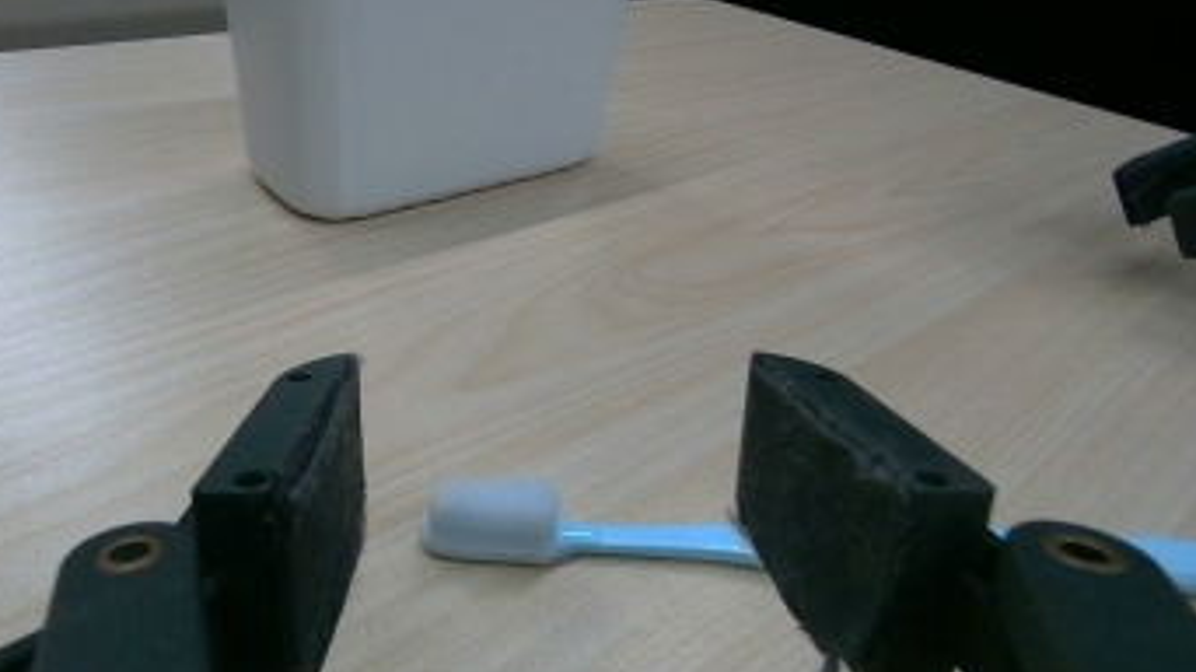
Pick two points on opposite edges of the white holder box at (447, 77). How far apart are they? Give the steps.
Actual span ≈ 14.2 cm
Opposite edges: (239, 77), (610, 77)
Apparent span = 610 - 239 = 371 px
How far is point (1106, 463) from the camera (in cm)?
20.0
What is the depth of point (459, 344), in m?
0.216
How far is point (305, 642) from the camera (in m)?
0.074
